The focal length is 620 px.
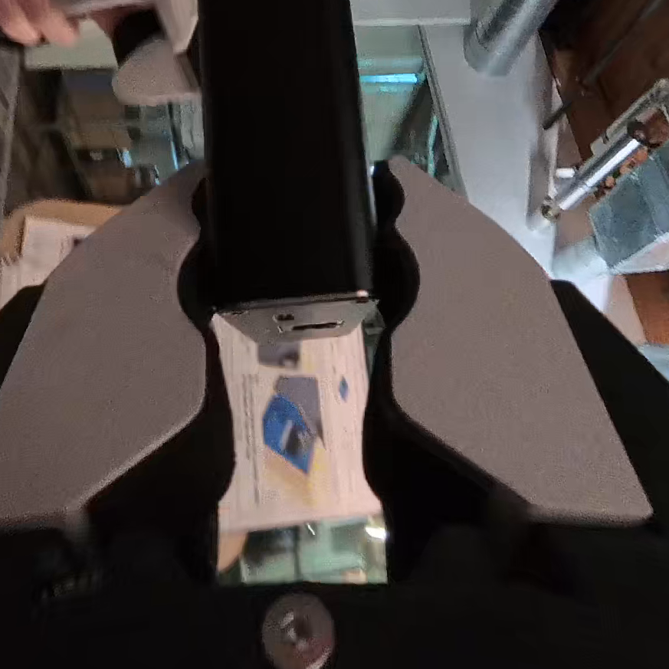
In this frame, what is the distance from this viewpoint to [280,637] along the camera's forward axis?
0.190 ft

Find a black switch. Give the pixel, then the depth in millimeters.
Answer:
(280, 122), 99 millimeters

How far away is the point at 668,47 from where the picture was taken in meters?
3.065

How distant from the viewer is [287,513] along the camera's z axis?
2.069 ft

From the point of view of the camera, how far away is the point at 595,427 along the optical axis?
7.7 cm

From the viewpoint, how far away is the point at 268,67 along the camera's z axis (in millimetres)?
100

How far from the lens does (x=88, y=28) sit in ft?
10.590

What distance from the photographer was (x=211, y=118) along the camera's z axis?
0.328ft

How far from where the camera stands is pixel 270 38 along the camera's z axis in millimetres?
100
